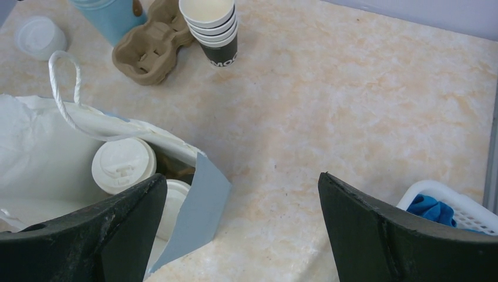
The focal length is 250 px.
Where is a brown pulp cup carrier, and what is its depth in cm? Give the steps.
Location: (144, 52)
Endpoints: (138, 26), (175, 58)
Size in pixels = sqrt((175 - 138)**2 + (58 - 26)**2) = 49 px
Physical size ~ 10.0 cm
Distance = focal length * physical size / size in pixels = 250 * 10.0 / 49 = 51.0 cm
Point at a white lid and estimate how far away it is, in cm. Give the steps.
Location: (123, 164)
Endpoints: (93, 177), (150, 148)
Size in pixels = sqrt((150 - 93)**2 + (177 - 148)**2) = 64 px
Physical size ~ 8.7 cm
Distance = focal length * physical size / size in pixels = 250 * 8.7 / 64 = 34.0 cm
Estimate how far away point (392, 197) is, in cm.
46.7
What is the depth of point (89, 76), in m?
0.563
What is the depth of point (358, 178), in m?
0.479
